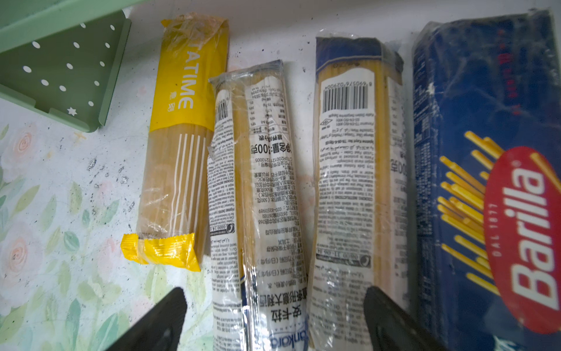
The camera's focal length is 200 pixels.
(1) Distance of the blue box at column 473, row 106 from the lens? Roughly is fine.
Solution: 12 centimeters
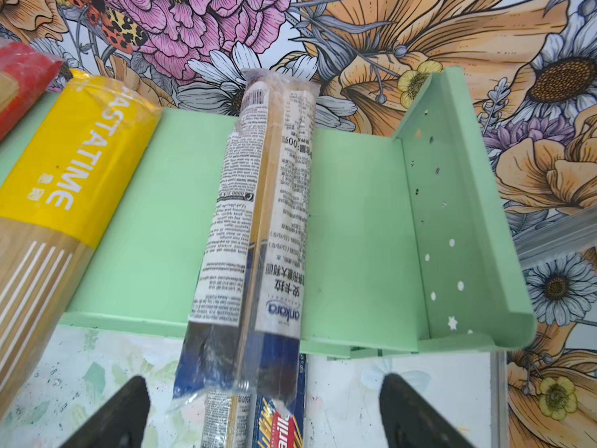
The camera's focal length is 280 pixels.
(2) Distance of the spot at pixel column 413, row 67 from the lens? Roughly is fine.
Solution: 38 centimeters
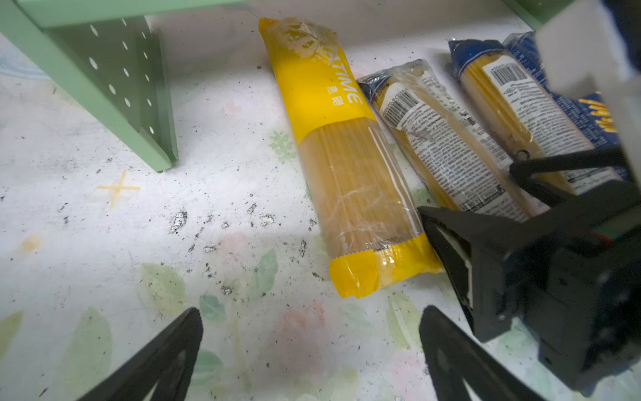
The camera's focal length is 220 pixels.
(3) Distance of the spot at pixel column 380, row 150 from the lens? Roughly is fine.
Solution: 18 centimeters
